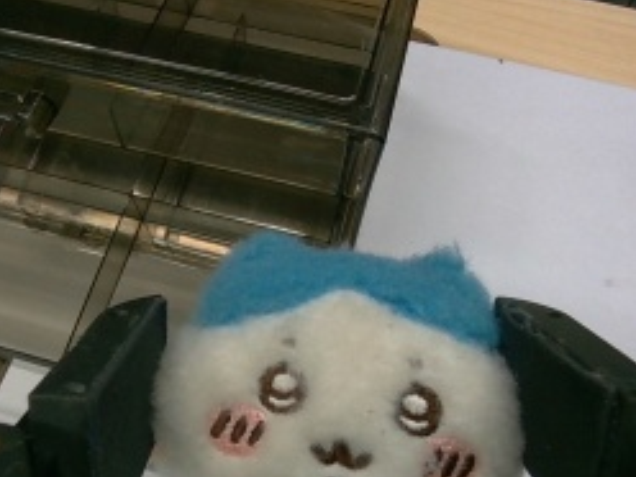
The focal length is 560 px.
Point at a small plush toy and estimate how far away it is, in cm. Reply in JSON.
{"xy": [339, 442], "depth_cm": 6.8}
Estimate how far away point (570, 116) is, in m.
0.282
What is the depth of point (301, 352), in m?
0.069
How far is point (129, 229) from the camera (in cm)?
25.0
